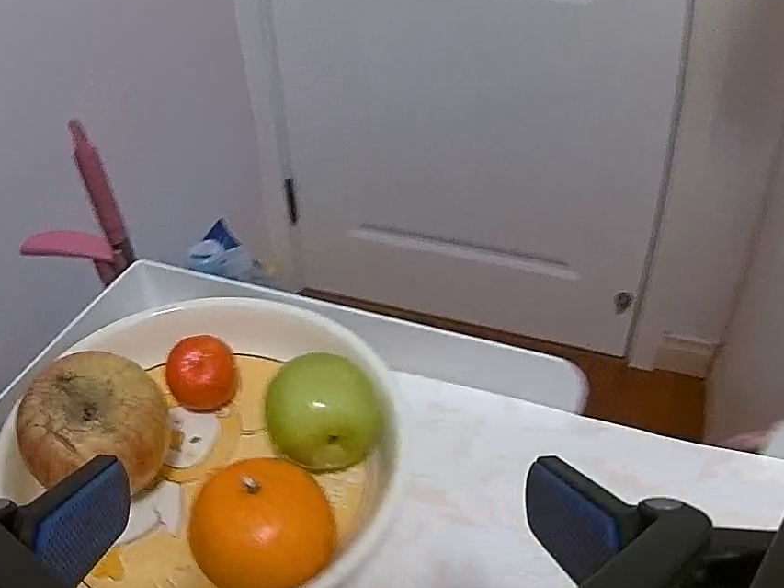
Up or down in the image: which way must the orange located at [265, 532] move to reach the green apple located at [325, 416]?
Options: down | up
Answer:
up
Is the green apple wider than what fits between fingers that open to 93 mm?
Options: No | Yes
Answer:
No
